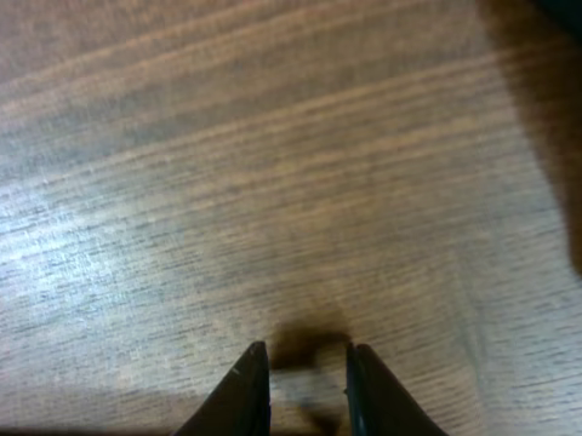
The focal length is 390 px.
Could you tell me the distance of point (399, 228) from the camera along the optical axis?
0.317ft

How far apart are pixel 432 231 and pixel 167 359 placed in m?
0.076

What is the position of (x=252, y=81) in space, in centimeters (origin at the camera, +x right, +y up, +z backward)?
(-0.9, 3.4, -9.7)

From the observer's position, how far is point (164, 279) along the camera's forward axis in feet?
0.341

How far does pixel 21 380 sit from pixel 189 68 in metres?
0.095

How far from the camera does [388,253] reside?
0.097 m

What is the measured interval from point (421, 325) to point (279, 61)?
7.5 cm

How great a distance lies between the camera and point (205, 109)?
9.9 centimetres

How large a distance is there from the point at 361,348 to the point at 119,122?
0.264 ft

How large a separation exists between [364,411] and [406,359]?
0.032m

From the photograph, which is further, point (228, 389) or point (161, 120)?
point (161, 120)

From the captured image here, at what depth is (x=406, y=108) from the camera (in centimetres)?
9.4

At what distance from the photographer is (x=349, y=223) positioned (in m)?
0.098

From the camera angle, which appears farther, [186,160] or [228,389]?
[186,160]

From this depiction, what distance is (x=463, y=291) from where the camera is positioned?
0.096m

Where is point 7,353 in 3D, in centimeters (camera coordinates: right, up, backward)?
(-7.6, -3.6, -11.0)

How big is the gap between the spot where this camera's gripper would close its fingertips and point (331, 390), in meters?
0.014

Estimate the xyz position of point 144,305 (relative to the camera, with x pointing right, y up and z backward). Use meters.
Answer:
(-0.038, -0.023, -0.105)

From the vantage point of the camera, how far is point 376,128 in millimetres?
95

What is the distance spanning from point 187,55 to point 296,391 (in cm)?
9.0

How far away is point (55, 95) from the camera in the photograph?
0.103m

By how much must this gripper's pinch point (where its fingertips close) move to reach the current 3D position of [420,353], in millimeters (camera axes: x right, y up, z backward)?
(27, 0, -4)

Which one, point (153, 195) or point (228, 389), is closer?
point (228, 389)

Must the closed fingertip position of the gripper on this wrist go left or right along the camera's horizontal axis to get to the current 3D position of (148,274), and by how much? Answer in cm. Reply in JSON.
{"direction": "left", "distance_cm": 4.3}
